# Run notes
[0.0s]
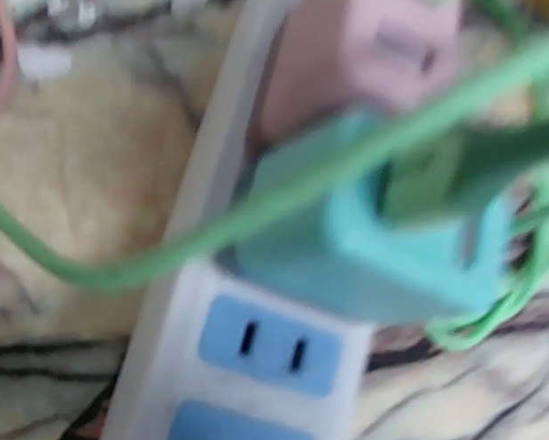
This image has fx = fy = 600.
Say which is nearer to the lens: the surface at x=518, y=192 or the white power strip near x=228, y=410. white power strip near x=228, y=410
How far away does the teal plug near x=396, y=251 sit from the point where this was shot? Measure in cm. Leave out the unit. 9.1
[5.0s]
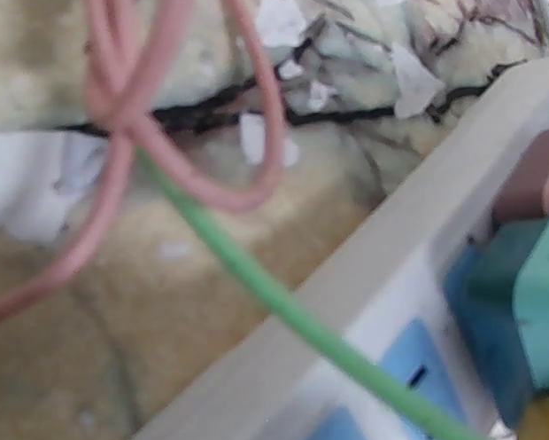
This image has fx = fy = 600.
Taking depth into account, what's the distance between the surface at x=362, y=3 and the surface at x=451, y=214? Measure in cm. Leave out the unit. 6.7
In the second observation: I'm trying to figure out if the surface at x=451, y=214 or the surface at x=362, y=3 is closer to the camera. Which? surface at x=451, y=214
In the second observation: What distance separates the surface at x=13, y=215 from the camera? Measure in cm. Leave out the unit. 9.3
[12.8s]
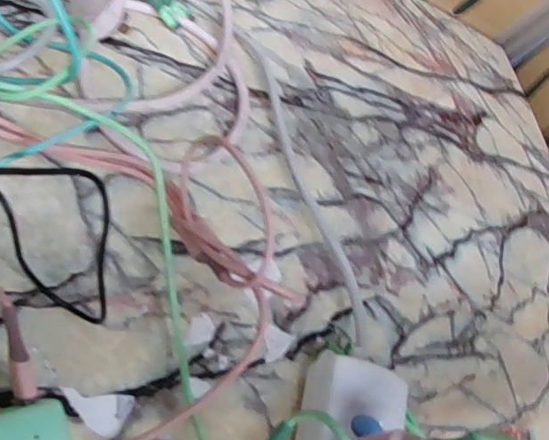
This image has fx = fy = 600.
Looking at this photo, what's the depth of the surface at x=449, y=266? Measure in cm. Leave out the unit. 44.8
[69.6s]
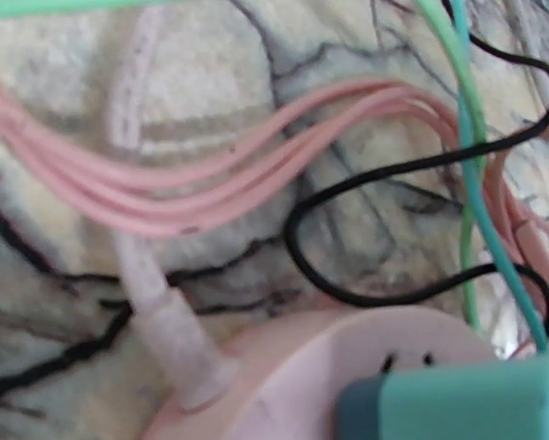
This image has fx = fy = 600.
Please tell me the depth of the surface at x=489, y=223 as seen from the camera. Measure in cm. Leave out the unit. 15.9
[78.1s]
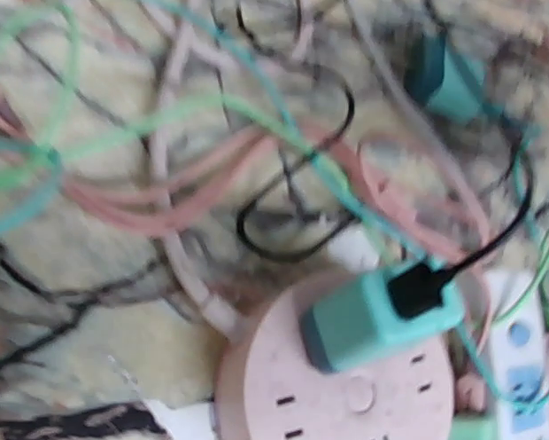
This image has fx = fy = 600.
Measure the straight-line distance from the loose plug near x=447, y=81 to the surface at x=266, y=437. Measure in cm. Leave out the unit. 22.6
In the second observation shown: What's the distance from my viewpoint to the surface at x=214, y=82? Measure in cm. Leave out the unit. 12.0
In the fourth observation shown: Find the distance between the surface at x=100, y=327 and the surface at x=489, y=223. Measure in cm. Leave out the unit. 10.8
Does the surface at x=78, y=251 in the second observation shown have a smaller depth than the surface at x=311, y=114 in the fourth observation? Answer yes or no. yes
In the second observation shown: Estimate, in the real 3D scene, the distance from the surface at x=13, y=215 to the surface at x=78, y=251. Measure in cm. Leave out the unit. 1.3
